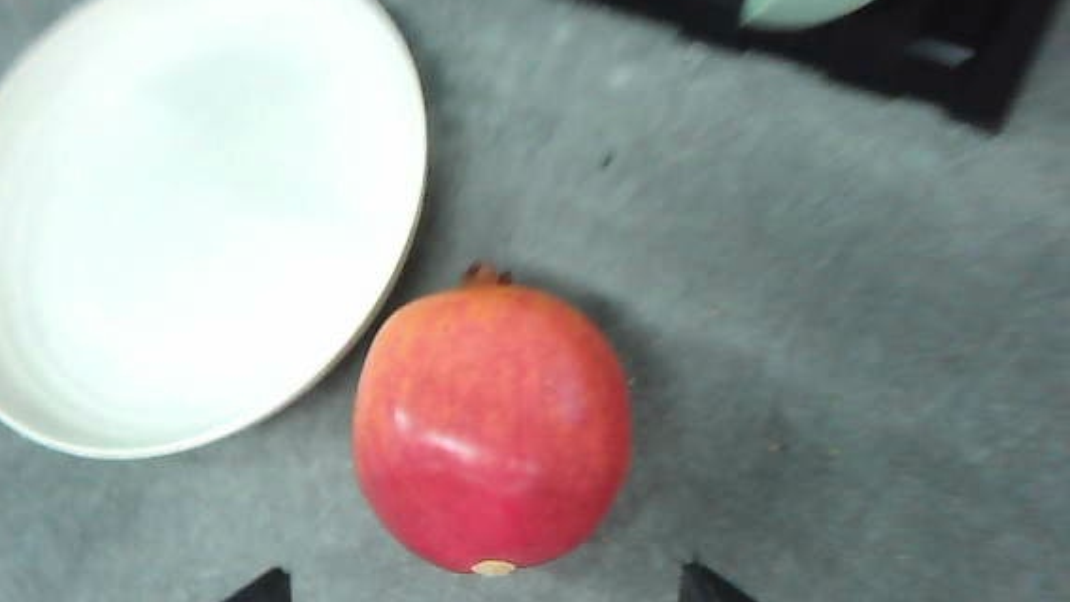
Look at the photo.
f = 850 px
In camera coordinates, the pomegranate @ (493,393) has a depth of 20.3 centimeters.
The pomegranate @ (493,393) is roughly 7.3 centimeters across.
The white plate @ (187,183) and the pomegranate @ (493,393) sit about 19.6 centimeters from each other.
